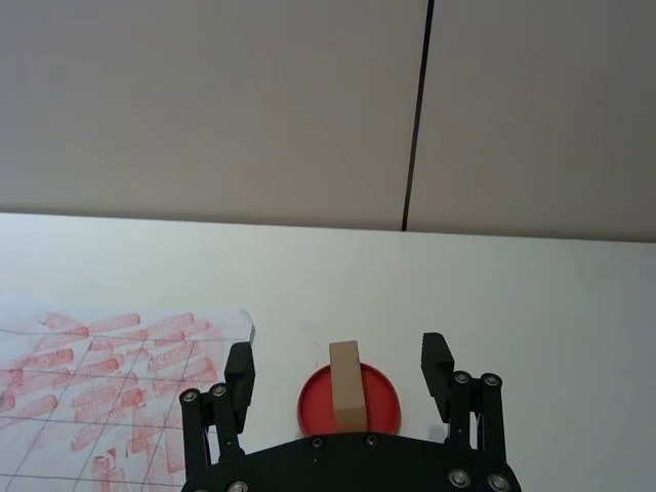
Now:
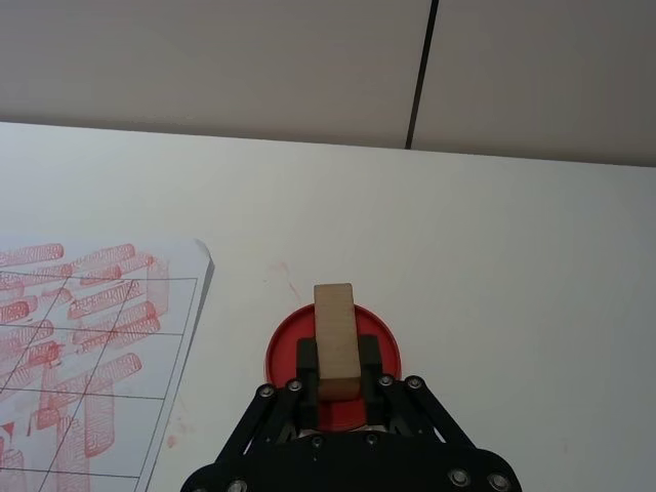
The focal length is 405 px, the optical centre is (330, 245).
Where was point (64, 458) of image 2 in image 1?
[153, 474]
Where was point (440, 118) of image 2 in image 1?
[427, 206]
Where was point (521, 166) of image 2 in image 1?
[493, 242]
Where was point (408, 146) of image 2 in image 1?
[404, 228]
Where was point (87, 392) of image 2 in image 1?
[166, 425]
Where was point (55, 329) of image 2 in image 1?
[139, 379]
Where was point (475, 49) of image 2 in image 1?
[449, 157]
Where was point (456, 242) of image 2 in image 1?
[442, 305]
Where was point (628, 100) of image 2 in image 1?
[572, 190]
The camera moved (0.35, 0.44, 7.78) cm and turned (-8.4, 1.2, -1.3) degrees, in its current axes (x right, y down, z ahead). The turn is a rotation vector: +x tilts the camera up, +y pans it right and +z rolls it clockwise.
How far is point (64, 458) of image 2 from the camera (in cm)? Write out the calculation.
Same point in image 1: (153, 474)
Lens distortion: small
Without the rotation = (153, 474) rotated by (8.4, -1.2, 1.3) degrees = (151, 399)
Shift in x = 151 - 64 = 87 px
Pixels from centre = 151 - 330 = -179 px
Depth = (focal length · move right - pixels from centre · move ahead) / shift = (405 · 0.35 - (-179) · 7.78) / 87 = (141.75 - (-1392.62)) / 87 = 1534.37 / 87 = 17.6 cm
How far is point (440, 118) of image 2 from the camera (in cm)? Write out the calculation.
Same point in image 1: (427, 206)
Lens distortion: small
Without the rotation = (427, 206) rotated by (8.4, -1.2, 1.3) degrees = (422, 147)
Shift in y = 147 - 118 = 29 px
Pixels from centre = 147 - 245 = -98 px
Depth = (focal length · move down - pixels from centre · move ahead) / shift = (405 · 0.44 - (-98) · 7.78) / 29 = (178.2 - (-762.44)) / 29 = 940.64 / 29 = 32.4 cm
